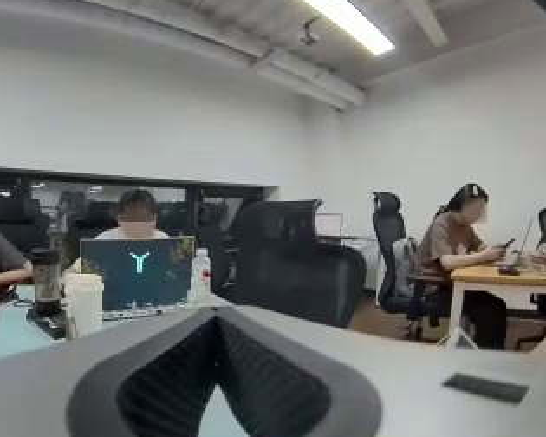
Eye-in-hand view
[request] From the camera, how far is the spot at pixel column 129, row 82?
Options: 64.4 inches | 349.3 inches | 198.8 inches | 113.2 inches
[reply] 64.4 inches
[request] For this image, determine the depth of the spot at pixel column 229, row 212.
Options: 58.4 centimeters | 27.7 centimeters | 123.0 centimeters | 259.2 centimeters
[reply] 259.2 centimeters
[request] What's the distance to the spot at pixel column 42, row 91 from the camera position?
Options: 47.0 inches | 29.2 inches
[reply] 47.0 inches
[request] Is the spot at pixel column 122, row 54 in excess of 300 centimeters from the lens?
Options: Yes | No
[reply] No
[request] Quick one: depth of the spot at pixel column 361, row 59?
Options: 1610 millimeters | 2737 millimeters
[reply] 2737 millimeters
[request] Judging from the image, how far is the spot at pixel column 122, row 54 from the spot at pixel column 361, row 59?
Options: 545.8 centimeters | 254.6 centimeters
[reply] 254.6 centimeters
